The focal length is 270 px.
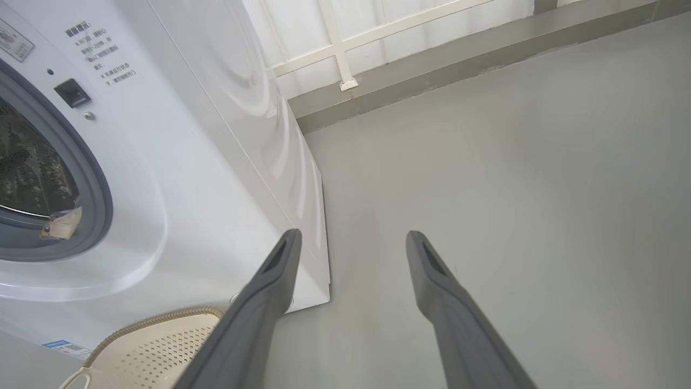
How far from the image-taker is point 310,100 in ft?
3.425

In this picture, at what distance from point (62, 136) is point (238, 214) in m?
0.182

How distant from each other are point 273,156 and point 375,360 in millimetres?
350

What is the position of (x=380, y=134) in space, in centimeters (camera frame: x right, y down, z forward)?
(11.7, -19.5, 87.5)

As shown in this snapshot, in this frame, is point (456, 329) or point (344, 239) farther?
point (344, 239)

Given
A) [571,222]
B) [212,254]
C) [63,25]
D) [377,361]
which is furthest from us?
[571,222]

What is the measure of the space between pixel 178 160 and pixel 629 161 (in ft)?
2.545

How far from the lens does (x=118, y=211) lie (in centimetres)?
31.7

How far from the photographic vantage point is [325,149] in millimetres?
902

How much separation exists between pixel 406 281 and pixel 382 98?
703 mm

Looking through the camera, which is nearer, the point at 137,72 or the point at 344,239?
the point at 137,72

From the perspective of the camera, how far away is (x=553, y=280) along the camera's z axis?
0.409m

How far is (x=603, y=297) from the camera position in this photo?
14.61 inches

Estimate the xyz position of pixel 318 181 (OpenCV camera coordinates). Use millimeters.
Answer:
(-70, -34, 708)

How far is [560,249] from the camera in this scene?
17.29 inches

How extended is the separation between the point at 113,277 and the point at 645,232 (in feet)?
2.740

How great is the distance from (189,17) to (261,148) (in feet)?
0.536

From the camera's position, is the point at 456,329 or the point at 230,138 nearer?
the point at 456,329

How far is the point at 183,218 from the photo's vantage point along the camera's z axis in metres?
0.314

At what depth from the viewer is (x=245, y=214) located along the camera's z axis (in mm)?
319

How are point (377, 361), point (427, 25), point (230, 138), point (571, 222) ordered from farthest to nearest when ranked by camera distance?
point (427, 25) → point (571, 222) → point (377, 361) → point (230, 138)

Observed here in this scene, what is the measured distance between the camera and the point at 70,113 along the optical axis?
0.778ft

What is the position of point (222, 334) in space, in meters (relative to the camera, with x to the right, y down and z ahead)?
(-0.030, 0.034, 0.065)
